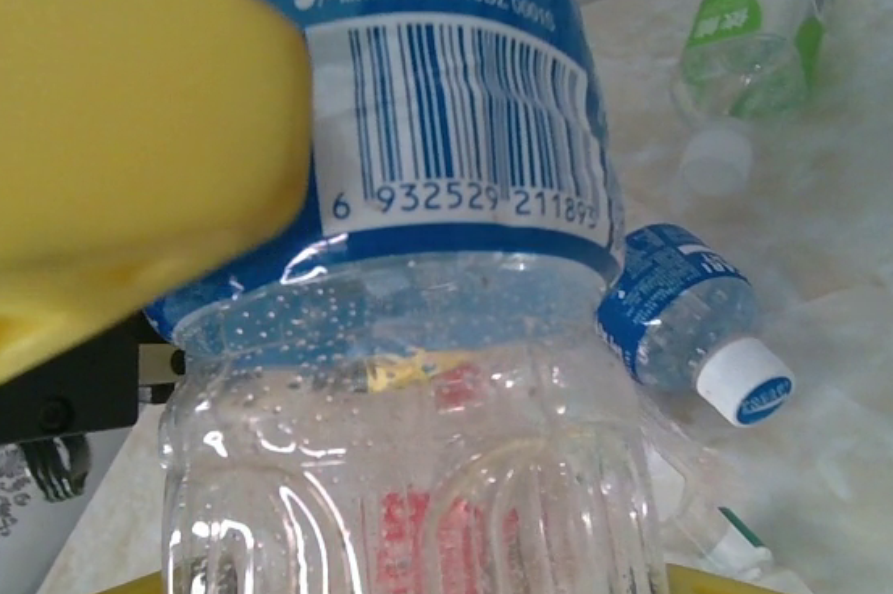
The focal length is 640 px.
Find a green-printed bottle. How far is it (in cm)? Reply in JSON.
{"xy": [748, 63], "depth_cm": 30.9}
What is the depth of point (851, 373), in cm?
25.8
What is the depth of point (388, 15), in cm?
6.2
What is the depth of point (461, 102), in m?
0.06
